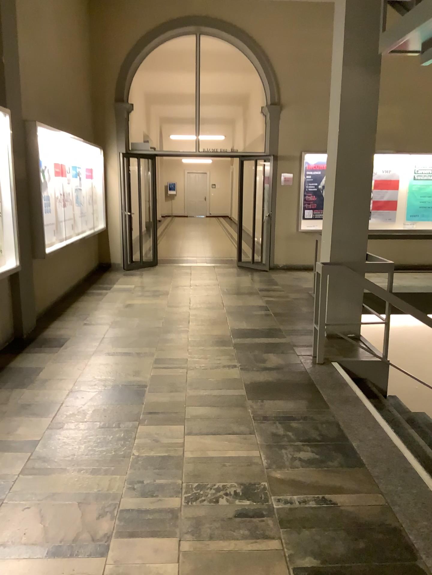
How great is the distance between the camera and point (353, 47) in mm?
3975

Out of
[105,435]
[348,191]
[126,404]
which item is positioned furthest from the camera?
[348,191]

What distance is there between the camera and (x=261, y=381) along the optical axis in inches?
152

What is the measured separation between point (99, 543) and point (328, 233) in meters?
3.17

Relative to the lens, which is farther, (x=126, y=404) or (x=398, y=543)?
(x=126, y=404)

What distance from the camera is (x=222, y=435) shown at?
3.03m

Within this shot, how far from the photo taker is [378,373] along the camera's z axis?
4.35m

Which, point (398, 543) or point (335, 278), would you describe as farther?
point (335, 278)

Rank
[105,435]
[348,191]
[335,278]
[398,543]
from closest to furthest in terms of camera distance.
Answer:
[398,543]
[105,435]
[335,278]
[348,191]

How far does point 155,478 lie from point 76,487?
1.33 ft

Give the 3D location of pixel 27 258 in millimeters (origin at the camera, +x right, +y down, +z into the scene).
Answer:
(-1818, -221, 4633)

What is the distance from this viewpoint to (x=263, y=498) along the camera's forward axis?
7.93ft

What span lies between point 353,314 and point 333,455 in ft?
6.21

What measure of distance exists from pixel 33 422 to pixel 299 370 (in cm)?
214

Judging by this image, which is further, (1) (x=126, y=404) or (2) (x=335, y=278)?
(2) (x=335, y=278)

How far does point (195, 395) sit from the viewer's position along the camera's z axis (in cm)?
361

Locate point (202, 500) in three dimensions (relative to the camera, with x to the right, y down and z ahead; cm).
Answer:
(-6, 110, 239)

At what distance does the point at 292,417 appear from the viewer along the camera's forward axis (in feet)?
10.7

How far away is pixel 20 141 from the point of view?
451 cm

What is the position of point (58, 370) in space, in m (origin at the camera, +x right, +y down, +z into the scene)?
(-1.31, 0.75, 4.02)

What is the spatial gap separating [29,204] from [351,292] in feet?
10.4

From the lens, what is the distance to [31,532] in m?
2.17

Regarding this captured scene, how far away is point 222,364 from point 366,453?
5.47ft
